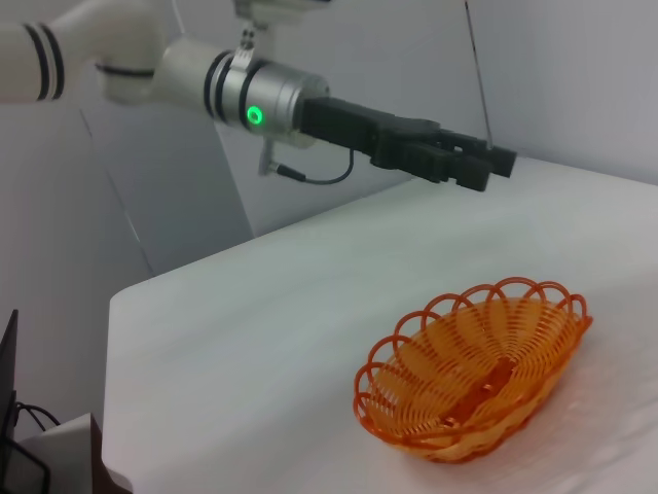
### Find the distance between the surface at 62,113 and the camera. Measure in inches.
42.1 in

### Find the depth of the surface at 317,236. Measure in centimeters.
84.9 cm

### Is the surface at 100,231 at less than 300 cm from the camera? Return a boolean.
true

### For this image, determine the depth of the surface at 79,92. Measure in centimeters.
106.6 cm

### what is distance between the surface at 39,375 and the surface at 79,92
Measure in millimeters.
531 mm

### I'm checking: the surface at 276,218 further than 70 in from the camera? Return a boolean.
false

